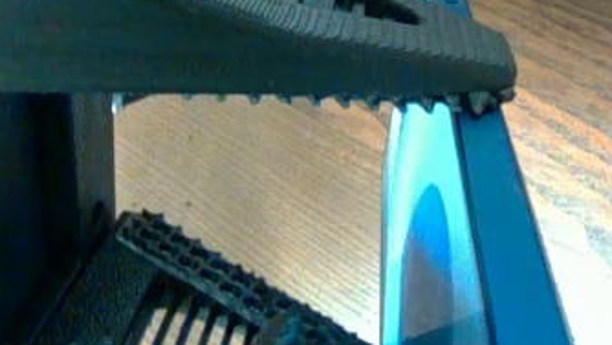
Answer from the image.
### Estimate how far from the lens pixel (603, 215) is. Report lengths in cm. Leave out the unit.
23.9

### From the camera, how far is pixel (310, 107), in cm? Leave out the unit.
32.1

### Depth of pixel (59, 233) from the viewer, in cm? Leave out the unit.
13.8

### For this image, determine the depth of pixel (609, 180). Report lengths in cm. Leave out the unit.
23.9

